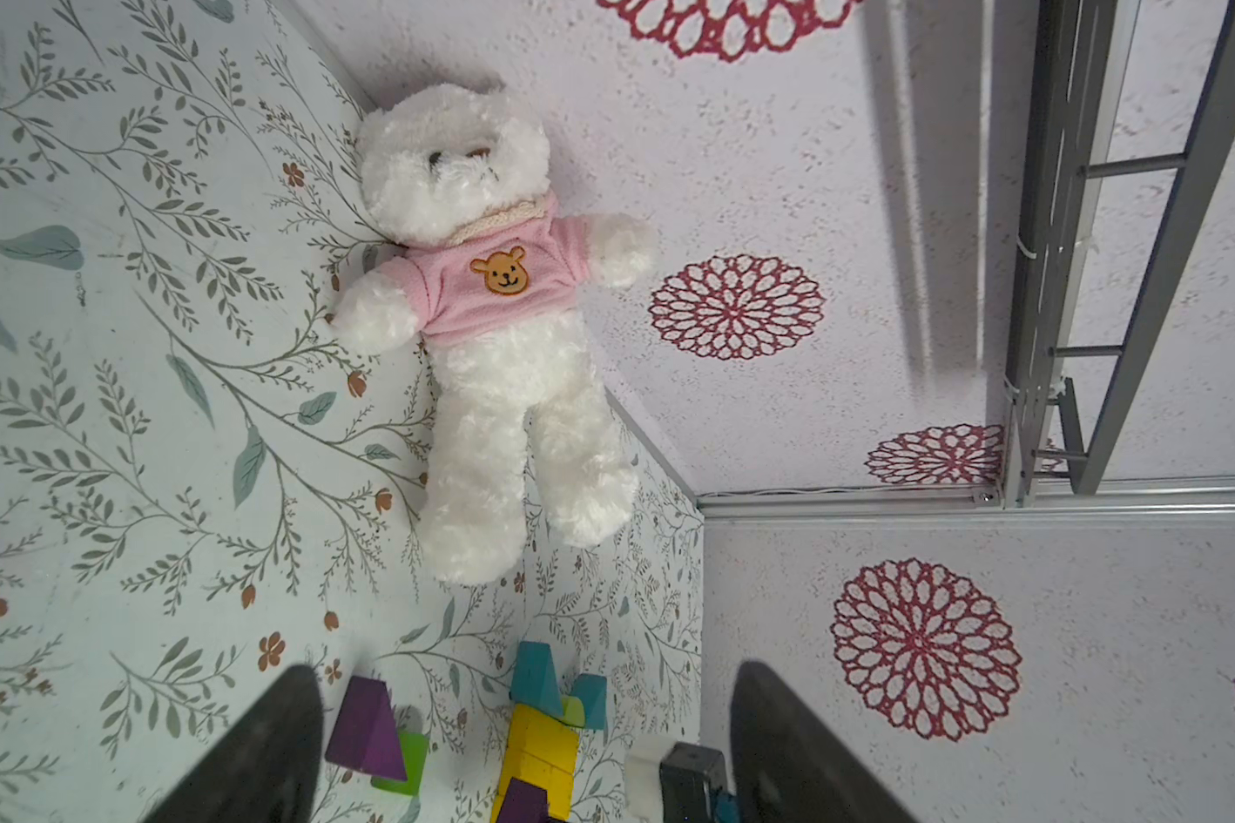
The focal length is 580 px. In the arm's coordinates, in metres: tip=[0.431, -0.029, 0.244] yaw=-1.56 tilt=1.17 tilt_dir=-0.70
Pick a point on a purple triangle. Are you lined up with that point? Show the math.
Purple triangle: at (363, 747)
Spot straight below the gripper: (6, 613)
Gap right in the image ≈ -0.029 m, ignoring height (the point only appears right of the landing spot because of the viewpoint)
Gap up in the image ≈ -0.003 m
Image right, in the arm's axes = (cos(yaw), sin(yaw)) = (cos(-1.56), sin(-1.56)) = (0.011, -1.000)
Image up, in the arm's axes = (-sin(yaw), cos(yaw)) = (1.000, 0.011)
Move = gap right · image right + gap up · image up = -0.029 · (0.011, -1.000) + (-0.003) · (1.000, 0.011) = (-0.003, 0.029) m
Goal = tip + move = (0.431, -0.029) + (-0.003, 0.029) = (0.428, 0.000) m
Length of the move = √((-0.003)² + 0.029²) = 0.029 m
Lined up (within 0.02 m)? 0.029 ≥ 0.02, so no
